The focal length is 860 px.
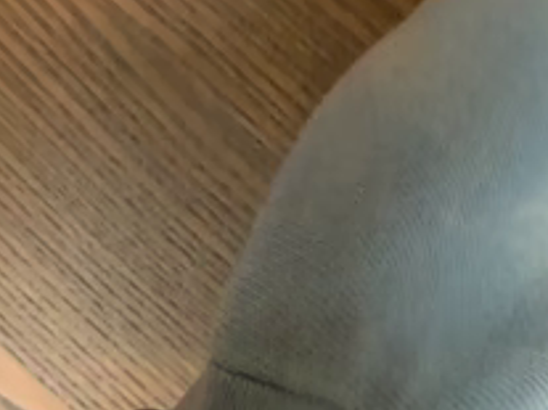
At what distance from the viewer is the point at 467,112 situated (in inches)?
5.88

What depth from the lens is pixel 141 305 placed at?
0.222 metres

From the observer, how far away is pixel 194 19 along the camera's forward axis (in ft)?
0.664

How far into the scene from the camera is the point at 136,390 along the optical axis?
22.8 centimetres

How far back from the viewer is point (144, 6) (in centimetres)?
20.3

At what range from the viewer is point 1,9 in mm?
206

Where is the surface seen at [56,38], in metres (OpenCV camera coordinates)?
(-0.054, -0.041, 0.206)

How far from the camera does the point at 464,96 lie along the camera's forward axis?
0.489 ft

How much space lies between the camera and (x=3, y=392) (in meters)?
0.232

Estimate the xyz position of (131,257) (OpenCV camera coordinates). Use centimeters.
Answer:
(-3.7, 1.3, 21.9)

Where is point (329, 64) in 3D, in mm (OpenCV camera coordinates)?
(12, -33, 203)

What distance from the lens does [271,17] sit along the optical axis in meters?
0.201
